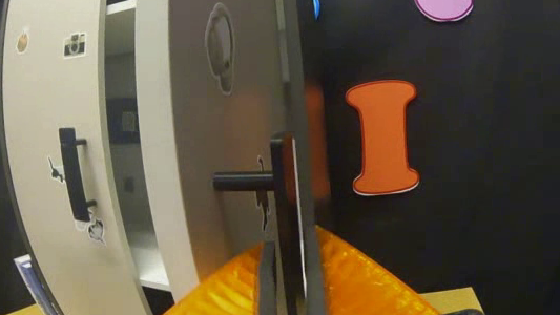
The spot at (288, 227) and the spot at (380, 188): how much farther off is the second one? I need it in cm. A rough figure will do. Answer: 69 cm
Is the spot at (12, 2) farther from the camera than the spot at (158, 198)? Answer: Yes
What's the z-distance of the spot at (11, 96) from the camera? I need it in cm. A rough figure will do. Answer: 43 cm
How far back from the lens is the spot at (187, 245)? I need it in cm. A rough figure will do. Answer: 13 cm
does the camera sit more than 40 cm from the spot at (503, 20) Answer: Yes
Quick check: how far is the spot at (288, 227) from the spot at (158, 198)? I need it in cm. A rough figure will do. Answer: 5 cm
